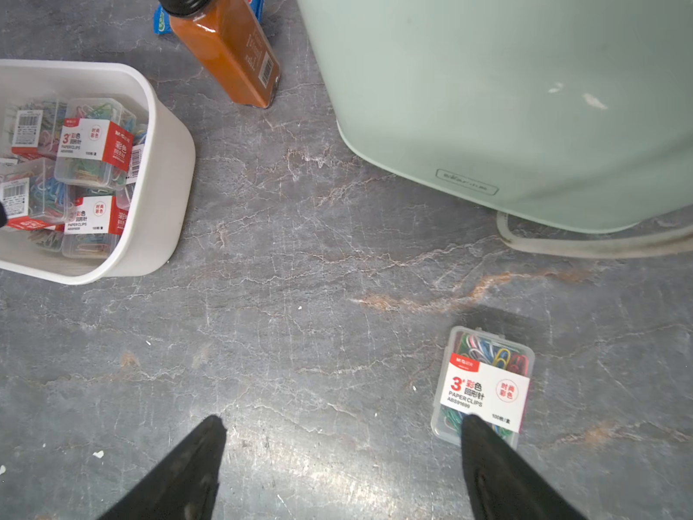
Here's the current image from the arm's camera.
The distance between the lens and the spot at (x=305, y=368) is 23.8 centimetres.
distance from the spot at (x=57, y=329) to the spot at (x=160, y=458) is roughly 16.5 centimetres
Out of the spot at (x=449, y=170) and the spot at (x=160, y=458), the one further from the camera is the spot at (x=160, y=458).
